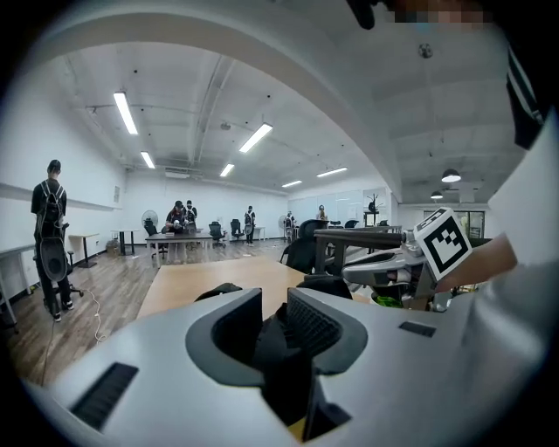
depth check: point (242, 239) beyond point (285, 120)? (Y/N)
Y
depth check: point (239, 175) beyond point (307, 237)? (Y/N)
Y
depth check: point (258, 130) beyond point (279, 201)? (Y/N)
N
What depth does the camera see point (238, 133) at in meters?
3.50
